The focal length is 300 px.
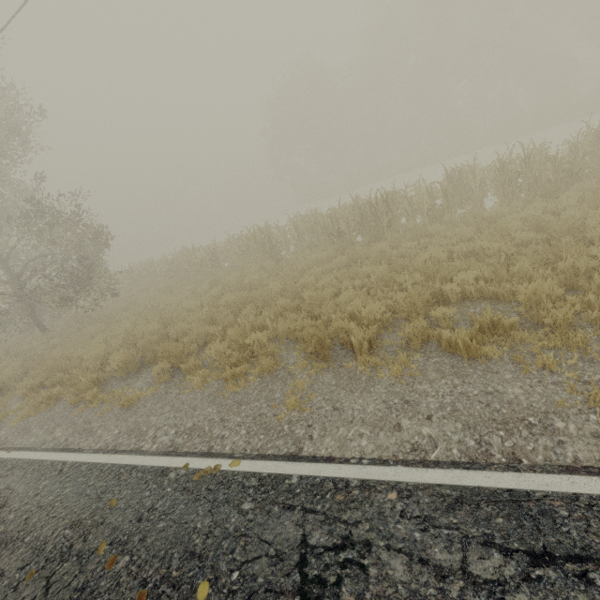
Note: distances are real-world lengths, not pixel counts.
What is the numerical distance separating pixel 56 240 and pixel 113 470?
47.0 feet

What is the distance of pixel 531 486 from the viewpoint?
2590 mm

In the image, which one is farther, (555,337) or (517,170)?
(517,170)

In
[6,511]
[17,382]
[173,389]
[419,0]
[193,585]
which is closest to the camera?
[193,585]

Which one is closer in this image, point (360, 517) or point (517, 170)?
point (360, 517)

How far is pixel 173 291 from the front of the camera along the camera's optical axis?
51.8 feet

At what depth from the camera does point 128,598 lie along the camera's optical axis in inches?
111

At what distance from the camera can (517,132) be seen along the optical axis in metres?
28.0

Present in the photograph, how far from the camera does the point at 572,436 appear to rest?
296 centimetres

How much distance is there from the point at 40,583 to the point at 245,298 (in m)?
7.68

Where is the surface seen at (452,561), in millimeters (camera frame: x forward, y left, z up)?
(2291, -1163, -1994)

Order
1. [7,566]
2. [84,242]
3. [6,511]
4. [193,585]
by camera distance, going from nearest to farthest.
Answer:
[193,585] < [7,566] < [6,511] < [84,242]

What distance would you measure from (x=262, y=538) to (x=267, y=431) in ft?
5.21

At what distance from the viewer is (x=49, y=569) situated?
338 cm

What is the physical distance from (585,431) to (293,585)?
3097 mm

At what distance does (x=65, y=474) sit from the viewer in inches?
194

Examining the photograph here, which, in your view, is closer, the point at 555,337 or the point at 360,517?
the point at 360,517

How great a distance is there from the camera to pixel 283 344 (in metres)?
6.77
